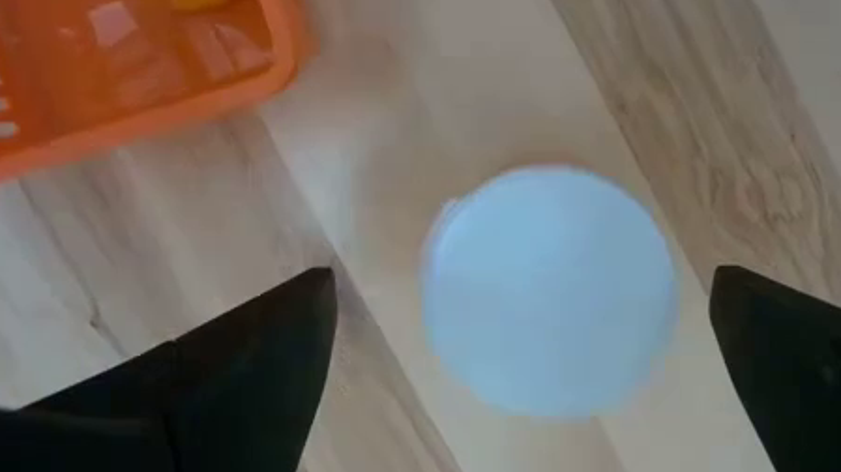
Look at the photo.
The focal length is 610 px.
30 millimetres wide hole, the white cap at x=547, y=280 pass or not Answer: No.
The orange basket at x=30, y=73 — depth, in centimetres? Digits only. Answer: 17.5
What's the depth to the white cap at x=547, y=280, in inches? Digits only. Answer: 4.1
